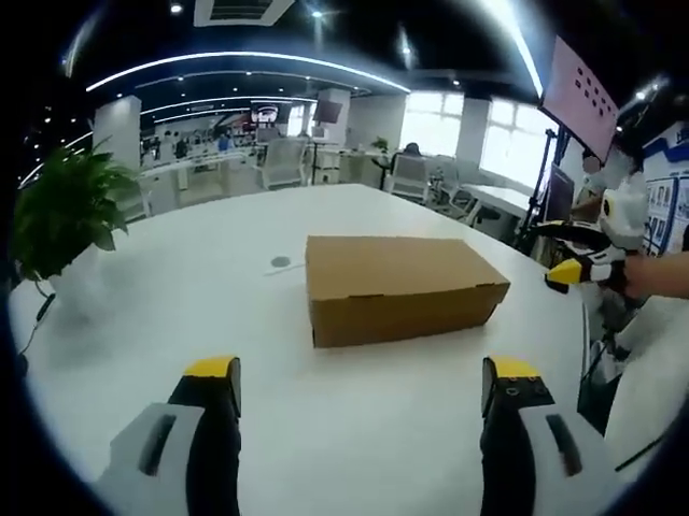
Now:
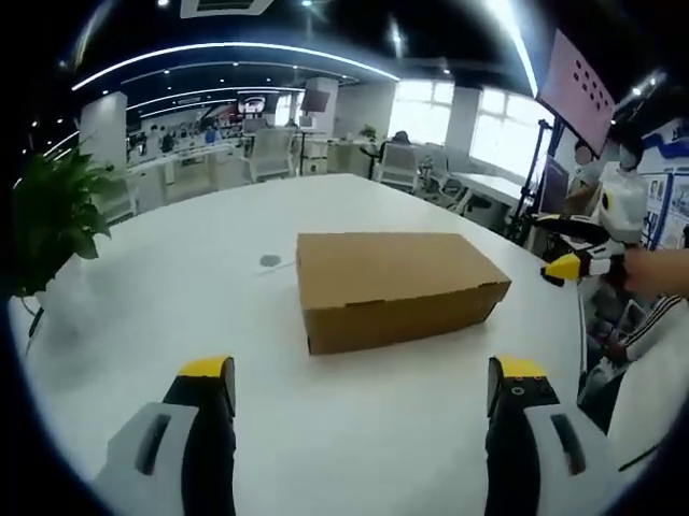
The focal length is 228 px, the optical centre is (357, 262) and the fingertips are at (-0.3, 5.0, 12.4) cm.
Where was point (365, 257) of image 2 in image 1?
[370, 257]
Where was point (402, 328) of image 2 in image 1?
[403, 324]
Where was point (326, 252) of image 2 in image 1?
[335, 252]
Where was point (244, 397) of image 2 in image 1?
[249, 387]
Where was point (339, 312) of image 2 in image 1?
[342, 304]
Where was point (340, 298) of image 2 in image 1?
[344, 292]
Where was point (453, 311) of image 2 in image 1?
[455, 309]
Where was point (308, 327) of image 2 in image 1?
[313, 320]
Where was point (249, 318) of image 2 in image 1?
[258, 314]
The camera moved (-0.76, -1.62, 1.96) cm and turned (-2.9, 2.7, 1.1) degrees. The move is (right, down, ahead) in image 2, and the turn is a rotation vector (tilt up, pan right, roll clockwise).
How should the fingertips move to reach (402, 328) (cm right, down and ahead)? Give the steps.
Same point in image 1: (403, 324)
Lens distortion: small
Without the rotation = (403, 324) rotated by (2.9, -2.7, -1.1) degrees = (392, 311)
Shift in y = 311 − 328 = -17 px
Pixels from centre = 311 − 262 = 49 px
Depth = (focal length × move down − pixels from centre × move ahead) ÷ shift = (228 × (-1.62) − 49 × 1.96) ÷ (-17) = (-369.36 − 96.04) ÷ (-17) = -465.4 ÷ (-17) = 27.4 cm
Right of the camera ≈ 5.6 cm
Down from the camera ≈ 8.3 cm
Offset = (right, down, depth) − fingertips = (5.6, 8.3, 27.4) − (-0.3, 5.0, 12.4) = (5.9, 3.3, 15.0) cm
Between the fingers? no
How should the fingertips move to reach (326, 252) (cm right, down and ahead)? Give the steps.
Same point in image 1: (335, 252)
Lens distortion: small
Without the rotation = (335, 252) rotated by (2.9, -2.7, -1.1) degrees = (324, 241)
Shift in y = 241 − 252 = -11 px
Pixels from centre = 241 − 262 = -21 px
Depth = (focal length × move down − pixels from centre × move ahead) ÷ shift = (228 × (-1.62) − (-21) × 1.96) ÷ (-11) = (-369.36 − (-41.16)) ÷ (-11) = -328.2 ÷ (-11) = 29.8 cm
Right of the camera = (x − centre x) × depth ÷ focal length = (326 − 357) × 29.8 ÷ 228 = -4.1 cm
Down from the camera = (y − centre y) × depth ÷ focal length = (252 − 262) × 29.8 ÷ 228 = -1.3 cm
Offset = (right, down, depth) − fingertips = (-4.1, -1.3, 29.8) − (-0.3, 5.0, 12.4) = (-3.8, -6.3, 17.4) cm
Between the fingers? no
